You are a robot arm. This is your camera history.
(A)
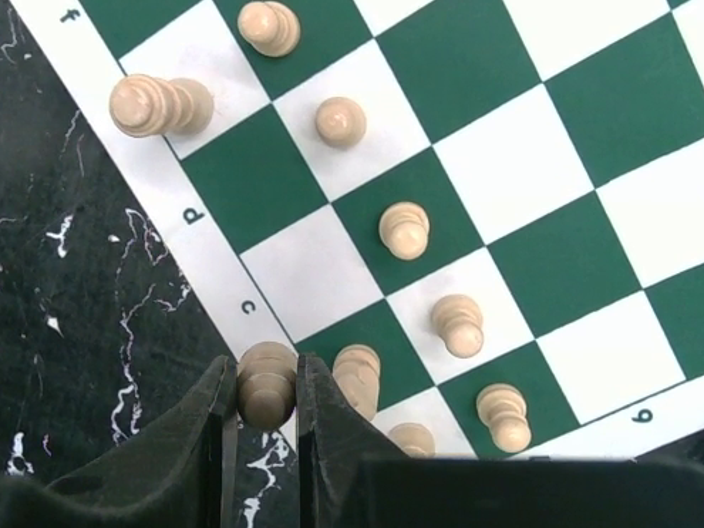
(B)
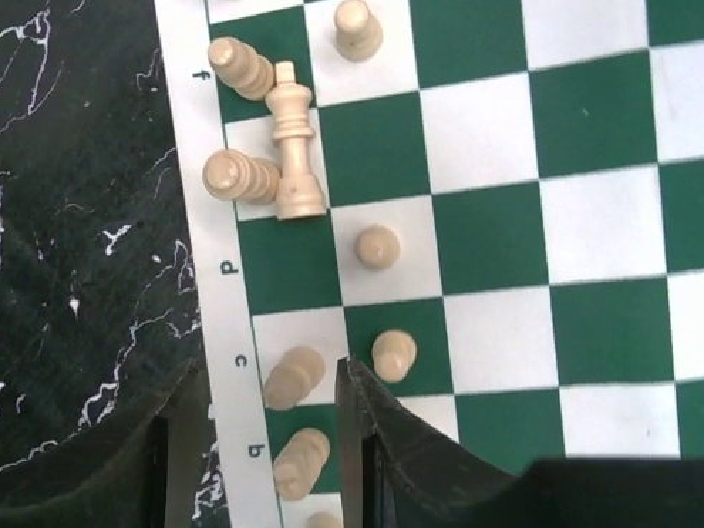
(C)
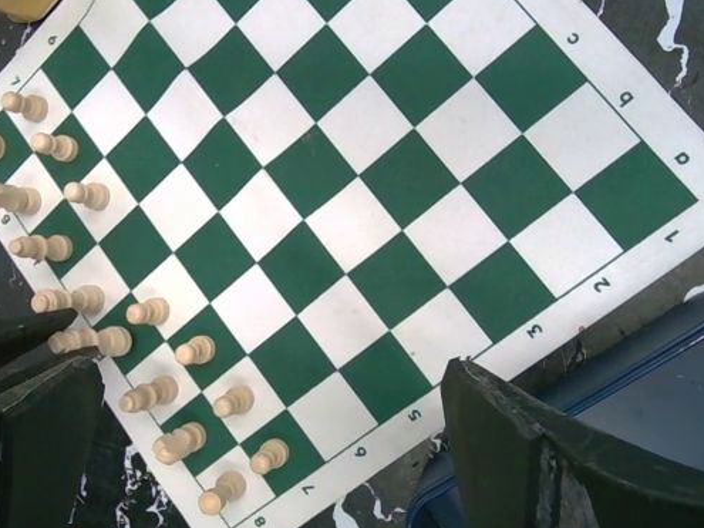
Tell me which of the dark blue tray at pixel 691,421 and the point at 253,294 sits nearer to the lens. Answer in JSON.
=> {"answer": "dark blue tray at pixel 691,421"}
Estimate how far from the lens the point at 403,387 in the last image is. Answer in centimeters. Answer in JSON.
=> {"answer_cm": 32.1}
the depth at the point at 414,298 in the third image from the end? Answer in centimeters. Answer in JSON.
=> {"answer_cm": 21.1}
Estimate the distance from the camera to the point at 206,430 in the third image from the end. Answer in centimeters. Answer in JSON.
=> {"answer_cm": 9.4}
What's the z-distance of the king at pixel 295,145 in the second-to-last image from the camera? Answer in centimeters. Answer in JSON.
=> {"answer_cm": 21.9}
